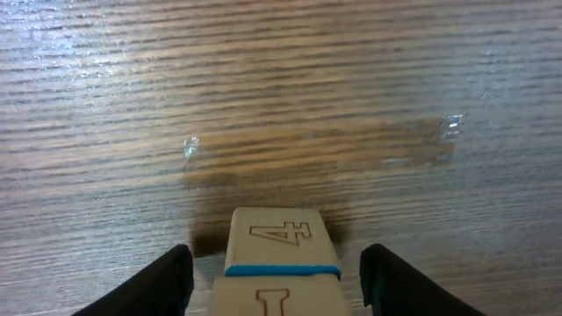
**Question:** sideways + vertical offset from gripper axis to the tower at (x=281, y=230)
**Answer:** 0.1 cm to the right, 1.4 cm up

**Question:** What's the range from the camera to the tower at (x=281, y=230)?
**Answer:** Approximately 8.7 cm

